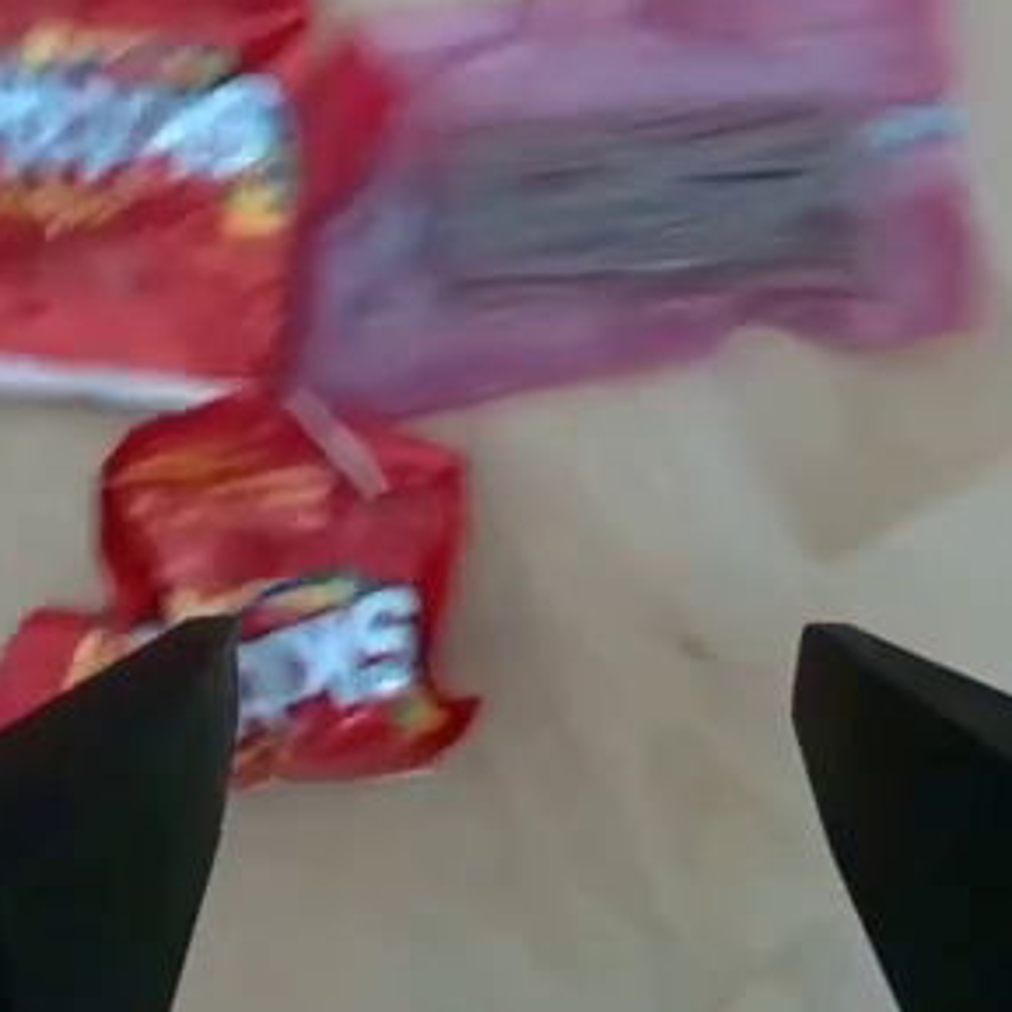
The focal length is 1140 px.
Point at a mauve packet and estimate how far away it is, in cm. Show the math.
Position in the image: (656, 173)
Opposite edges: (336, 215), (956, 123)
Size in pixels = √((956 − 336)² + (215 − 123)²) = 627 px
Real size ≈ 9.7 cm
Depth = focal length × real size / size in pixels = 1140 × 9.7 / 627 = 17.6 cm
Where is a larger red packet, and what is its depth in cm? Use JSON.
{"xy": [54, 148], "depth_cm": 16.9}
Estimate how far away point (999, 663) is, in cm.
16.8
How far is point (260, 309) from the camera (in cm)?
16.9
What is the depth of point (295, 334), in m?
0.172
